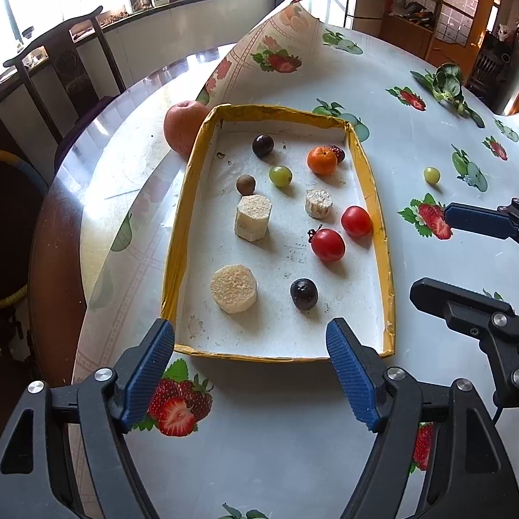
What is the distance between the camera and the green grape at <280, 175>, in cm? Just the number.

28

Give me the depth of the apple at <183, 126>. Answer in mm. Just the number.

283

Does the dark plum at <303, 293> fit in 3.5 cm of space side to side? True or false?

True

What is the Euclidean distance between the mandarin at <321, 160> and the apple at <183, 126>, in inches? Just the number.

7

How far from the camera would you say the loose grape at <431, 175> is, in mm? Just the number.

287

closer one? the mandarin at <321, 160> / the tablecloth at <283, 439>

tablecloth

